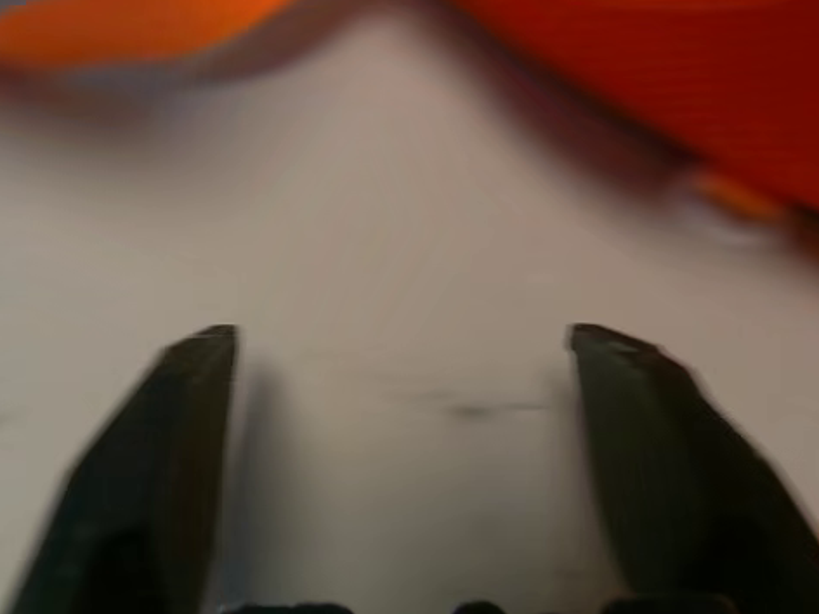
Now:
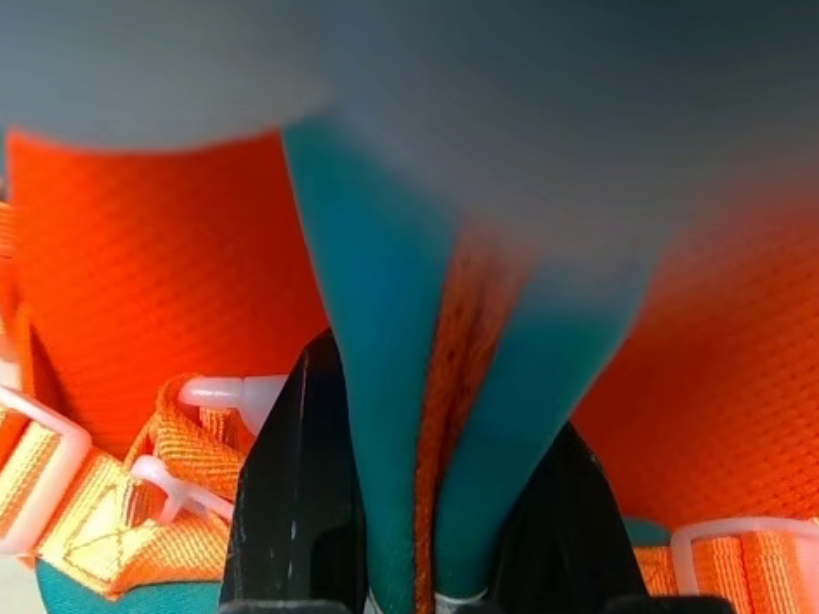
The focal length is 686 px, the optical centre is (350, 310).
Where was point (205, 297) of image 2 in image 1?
out of view
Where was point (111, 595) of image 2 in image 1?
out of view
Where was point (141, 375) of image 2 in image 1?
out of view
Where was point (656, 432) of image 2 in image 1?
out of view
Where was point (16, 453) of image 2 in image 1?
out of view
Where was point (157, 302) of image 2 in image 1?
out of view
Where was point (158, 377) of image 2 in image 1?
out of view
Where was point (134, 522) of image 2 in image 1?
out of view
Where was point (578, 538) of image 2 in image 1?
moved
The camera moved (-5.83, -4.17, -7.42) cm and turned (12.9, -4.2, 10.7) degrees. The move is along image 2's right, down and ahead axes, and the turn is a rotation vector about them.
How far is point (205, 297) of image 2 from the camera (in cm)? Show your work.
Match in image 1: out of view, so can't triangulate
Depth ≈ 12.0 cm
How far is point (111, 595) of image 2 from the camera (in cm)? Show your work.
Match in image 1: out of view, so can't triangulate
Depth ≈ 12.3 cm
